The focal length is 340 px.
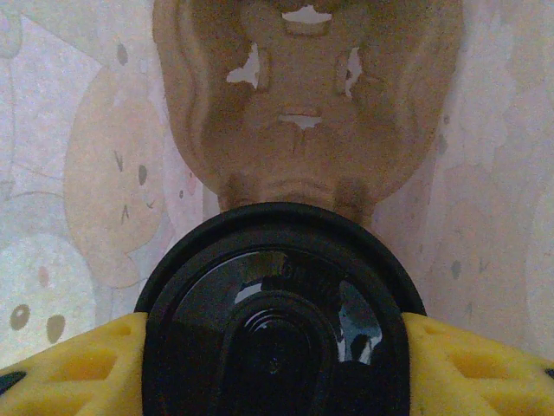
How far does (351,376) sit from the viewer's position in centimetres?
8.1

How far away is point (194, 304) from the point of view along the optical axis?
0.09m

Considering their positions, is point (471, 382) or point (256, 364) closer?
point (471, 382)

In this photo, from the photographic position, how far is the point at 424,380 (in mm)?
65

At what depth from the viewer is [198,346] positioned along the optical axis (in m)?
0.08

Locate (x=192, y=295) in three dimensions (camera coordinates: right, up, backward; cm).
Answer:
(-2.3, -2.4, -8.8)

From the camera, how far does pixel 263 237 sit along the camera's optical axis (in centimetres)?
8.6

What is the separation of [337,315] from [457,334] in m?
0.03

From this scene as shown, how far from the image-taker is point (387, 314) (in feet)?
0.28

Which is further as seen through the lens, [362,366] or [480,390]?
[362,366]

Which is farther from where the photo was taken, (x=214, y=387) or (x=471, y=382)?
(x=214, y=387)

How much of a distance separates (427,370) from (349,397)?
2.3 centimetres

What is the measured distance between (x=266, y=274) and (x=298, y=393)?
0.103 feet

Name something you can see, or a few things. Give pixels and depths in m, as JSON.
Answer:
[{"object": "lidded coffee cup", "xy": [273, 295], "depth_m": 0.087}]

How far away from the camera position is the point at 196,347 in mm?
82

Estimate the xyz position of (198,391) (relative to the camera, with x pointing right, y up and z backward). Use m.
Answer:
(-0.019, -0.043, -0.079)

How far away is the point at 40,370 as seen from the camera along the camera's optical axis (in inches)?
2.50

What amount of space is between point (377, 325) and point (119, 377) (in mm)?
59
